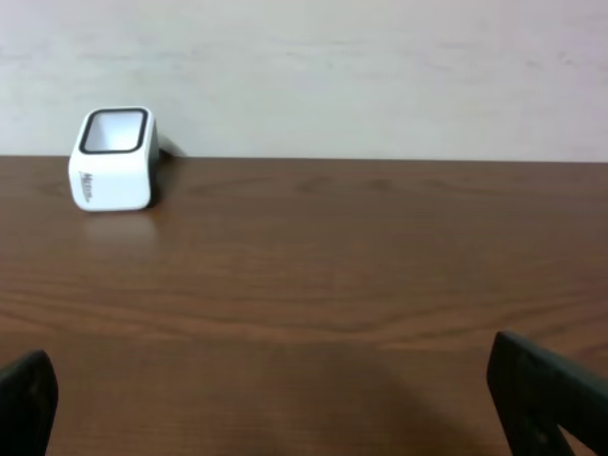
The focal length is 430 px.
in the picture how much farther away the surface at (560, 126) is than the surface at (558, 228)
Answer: 110mm
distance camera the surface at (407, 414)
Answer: 279mm
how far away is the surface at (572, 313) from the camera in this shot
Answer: 366mm
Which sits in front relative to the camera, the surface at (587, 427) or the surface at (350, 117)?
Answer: The surface at (587, 427)
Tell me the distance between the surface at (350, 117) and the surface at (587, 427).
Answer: 534mm
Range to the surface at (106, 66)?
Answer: 533mm
